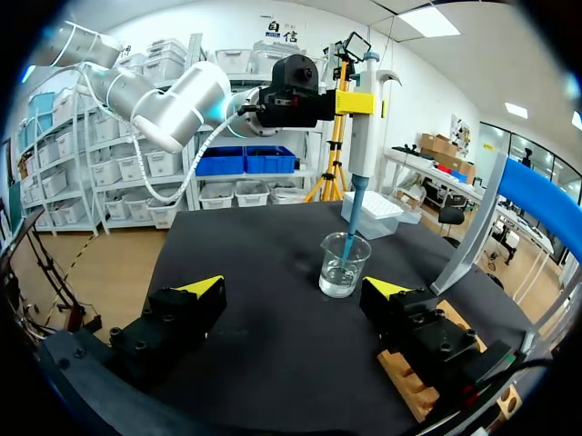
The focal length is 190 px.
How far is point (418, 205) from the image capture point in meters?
2.550

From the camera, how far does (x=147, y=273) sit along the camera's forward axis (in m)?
1.068

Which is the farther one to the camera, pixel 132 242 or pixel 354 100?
pixel 132 242

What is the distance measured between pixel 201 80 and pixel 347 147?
7.665 feet

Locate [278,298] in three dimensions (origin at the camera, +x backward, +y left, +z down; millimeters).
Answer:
(-259, 24, 126)

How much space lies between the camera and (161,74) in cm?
95.9

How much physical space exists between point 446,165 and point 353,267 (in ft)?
10.521

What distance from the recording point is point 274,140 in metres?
2.030

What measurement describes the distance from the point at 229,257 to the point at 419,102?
3534mm

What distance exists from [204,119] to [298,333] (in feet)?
1.224

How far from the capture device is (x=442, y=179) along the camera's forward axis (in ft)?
4.717

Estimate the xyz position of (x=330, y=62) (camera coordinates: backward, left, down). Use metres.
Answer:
(-1.310, -0.319, -1.346)

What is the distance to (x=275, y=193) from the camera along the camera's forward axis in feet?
5.933

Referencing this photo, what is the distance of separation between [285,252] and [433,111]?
12.527ft

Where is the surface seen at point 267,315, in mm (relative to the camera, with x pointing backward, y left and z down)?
(-230, 36, 139)

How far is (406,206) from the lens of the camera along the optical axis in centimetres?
51.0

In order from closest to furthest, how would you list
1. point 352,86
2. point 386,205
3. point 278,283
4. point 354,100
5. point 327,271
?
point 354,100, point 327,271, point 278,283, point 386,205, point 352,86

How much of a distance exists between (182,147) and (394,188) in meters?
2.663

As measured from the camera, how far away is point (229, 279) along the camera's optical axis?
281mm

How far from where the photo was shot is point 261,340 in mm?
195

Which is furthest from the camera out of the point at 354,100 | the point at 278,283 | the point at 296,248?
the point at 296,248

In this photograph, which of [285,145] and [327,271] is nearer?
[327,271]

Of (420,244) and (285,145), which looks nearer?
(420,244)
